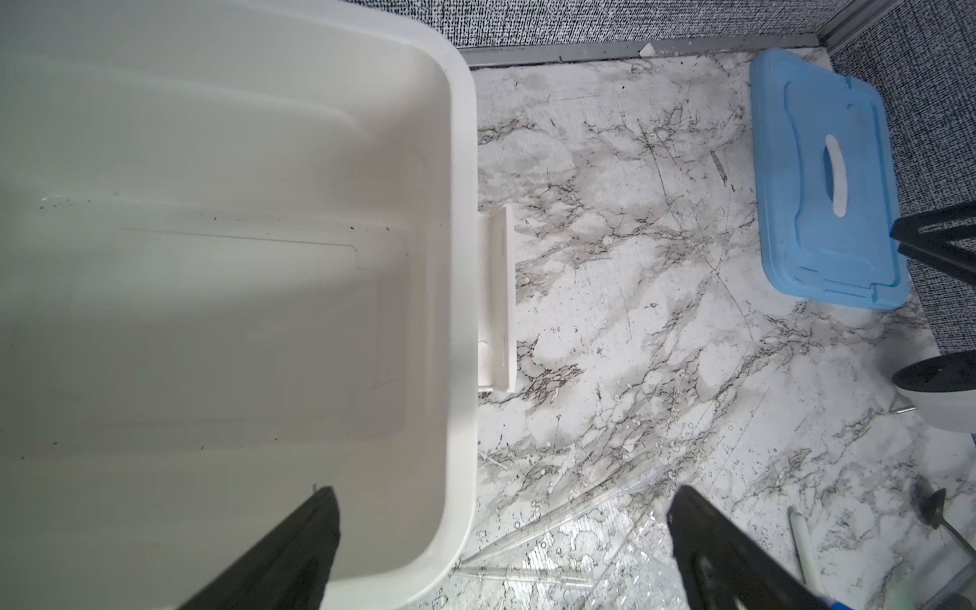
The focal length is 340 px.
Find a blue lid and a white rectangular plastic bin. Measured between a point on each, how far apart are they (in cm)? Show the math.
Blue lid: pixel (825, 166), depth: about 46.8 cm
White rectangular plastic bin: pixel (248, 276), depth: about 28.0 cm
Gap across the image: about 67.1 cm
Depth gap = 46.8 - 28.0 = 18.8 cm
Total distance = sqrt(gap across the image^2 + depth gap^2) = sqrt(67.1^2 + 18.8^2) = 69.7 cm
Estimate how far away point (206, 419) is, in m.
0.259
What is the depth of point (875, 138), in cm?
50.5
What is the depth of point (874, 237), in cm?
47.1
